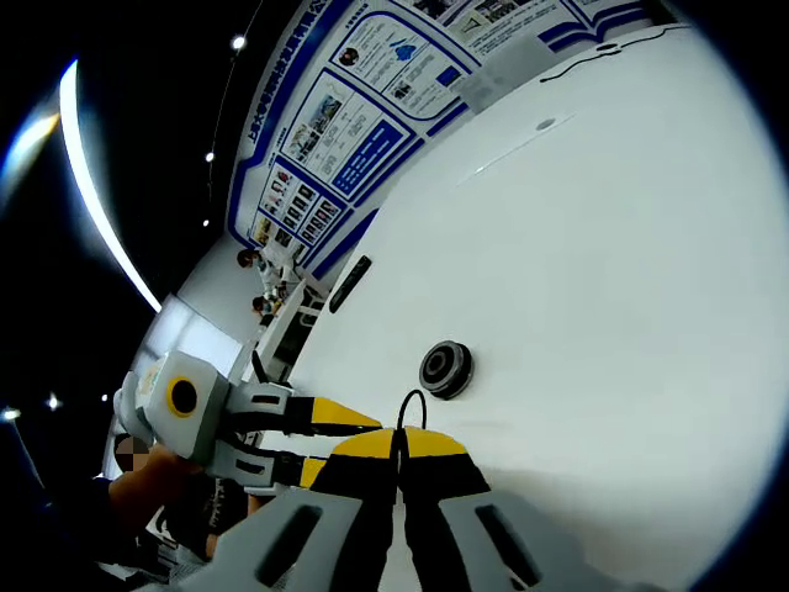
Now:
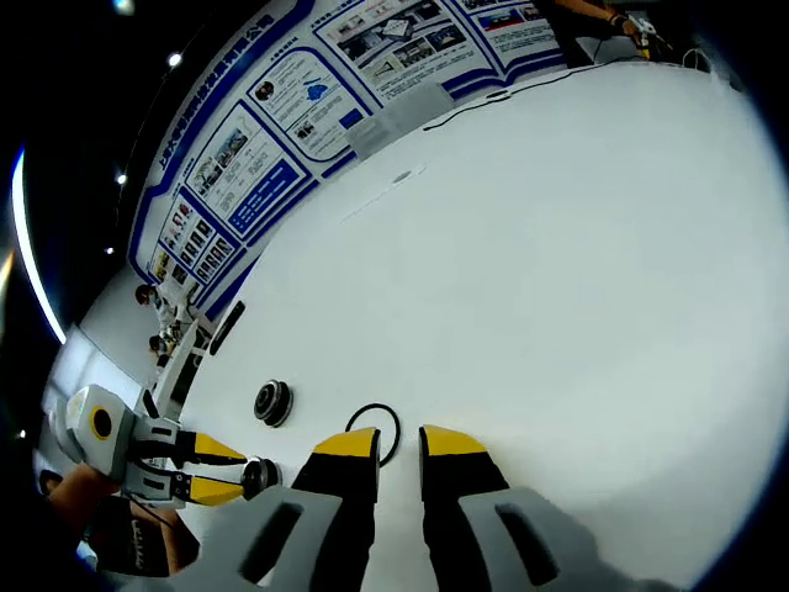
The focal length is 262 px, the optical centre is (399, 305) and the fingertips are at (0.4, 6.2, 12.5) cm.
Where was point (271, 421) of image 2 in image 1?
[446, 392]
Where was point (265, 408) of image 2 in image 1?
[441, 378]
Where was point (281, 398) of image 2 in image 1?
[463, 366]
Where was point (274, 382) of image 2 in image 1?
[452, 345]
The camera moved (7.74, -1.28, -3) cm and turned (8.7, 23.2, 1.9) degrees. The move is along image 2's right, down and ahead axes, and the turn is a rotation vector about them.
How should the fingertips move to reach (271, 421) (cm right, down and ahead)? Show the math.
Same point in image 1: (446, 392)
Lens distortion: too large to triangulate
Depth by eye ≈ 19.6 cm
Right of the camera ≈ -11.3 cm
Down from the camera ≈ 10.2 cm
Offset = (right, down, depth) - fingertips = (-11.3, 10.2, 19.6) - (0.4, 6.2, 12.5) = (-11.7, 4.0, 7.1) cm
Between the fingers? no
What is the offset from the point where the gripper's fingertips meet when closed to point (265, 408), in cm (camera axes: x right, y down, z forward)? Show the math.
Same point in image 1: (441, 378)
Lens distortion: too large to triangulate
Depth by eye ≈ 19.6 cm
Right of the camera ≈ -11.8 cm
Down from the camera ≈ 9.1 cm
Offset = (right, down, depth) - fingertips = (-11.8, 9.1, 19.6) - (0.4, 6.2, 12.5) = (-12.2, 2.9, 7.1) cm
Between the fingers? no
